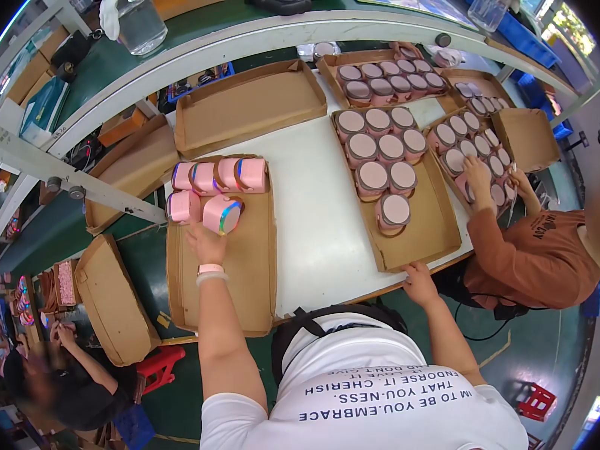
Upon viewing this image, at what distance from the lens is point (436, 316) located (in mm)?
410

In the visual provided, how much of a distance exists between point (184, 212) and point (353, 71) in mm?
728

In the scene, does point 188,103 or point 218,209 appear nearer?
point 218,209

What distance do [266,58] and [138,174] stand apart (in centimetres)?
71.9

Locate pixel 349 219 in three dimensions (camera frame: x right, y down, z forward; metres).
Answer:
(0.143, -0.015, 0.665)

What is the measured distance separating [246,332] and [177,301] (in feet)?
0.798

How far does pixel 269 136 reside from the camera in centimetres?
68.9

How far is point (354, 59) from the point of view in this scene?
753 mm

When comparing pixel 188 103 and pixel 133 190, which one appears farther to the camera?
pixel 188 103

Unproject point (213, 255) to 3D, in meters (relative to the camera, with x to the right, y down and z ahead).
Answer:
(-0.187, 0.065, 0.473)

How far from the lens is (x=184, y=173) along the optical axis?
60.7 centimetres

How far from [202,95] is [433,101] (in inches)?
36.54

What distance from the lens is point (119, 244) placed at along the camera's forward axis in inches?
26.38

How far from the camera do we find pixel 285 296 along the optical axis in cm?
62.4

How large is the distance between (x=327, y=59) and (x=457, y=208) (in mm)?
724

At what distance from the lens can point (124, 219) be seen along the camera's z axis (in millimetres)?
648

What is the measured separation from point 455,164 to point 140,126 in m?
1.118

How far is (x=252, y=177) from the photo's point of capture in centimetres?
60.5

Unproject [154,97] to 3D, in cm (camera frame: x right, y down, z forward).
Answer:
(-63.3, -56.9, 74.9)

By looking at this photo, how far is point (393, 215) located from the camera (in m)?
0.588
